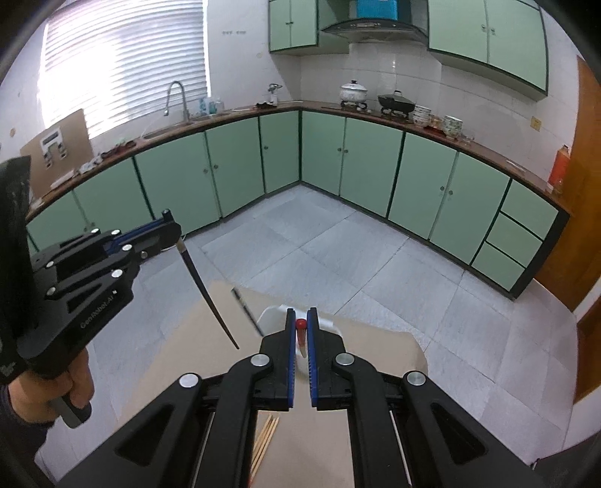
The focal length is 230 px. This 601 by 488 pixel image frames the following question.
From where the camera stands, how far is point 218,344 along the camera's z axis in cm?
49.6

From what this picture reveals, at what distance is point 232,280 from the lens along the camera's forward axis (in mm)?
1315

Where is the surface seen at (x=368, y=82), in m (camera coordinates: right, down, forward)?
(0.624, -1.585, 1.617)

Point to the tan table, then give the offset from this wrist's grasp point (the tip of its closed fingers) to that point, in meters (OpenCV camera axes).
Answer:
(180,360), offset (-0.286, 0.216, 0.325)

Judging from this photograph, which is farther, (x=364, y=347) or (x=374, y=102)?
(x=374, y=102)

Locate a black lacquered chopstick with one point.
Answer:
(203, 289)

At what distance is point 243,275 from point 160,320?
57.5 cm

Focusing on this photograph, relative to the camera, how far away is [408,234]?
1630 millimetres

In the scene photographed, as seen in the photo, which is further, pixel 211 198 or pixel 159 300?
pixel 211 198

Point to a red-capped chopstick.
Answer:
(301,332)

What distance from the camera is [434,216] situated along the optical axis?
4.465 ft

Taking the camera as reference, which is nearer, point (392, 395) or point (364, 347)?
point (392, 395)

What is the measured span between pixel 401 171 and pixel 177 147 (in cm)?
147.2

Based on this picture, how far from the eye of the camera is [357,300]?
1.21 metres

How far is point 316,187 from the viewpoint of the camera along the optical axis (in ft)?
7.12

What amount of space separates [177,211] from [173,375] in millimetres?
1278

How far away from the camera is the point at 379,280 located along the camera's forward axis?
131.1cm

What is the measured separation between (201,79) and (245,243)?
1.51 meters

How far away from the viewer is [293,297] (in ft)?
4.04

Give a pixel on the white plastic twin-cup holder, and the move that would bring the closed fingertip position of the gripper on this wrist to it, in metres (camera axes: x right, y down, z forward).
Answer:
(276, 319), offset (-0.047, 0.088, 0.301)

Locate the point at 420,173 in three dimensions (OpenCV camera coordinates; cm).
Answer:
(78.1, -52.9, 129.6)
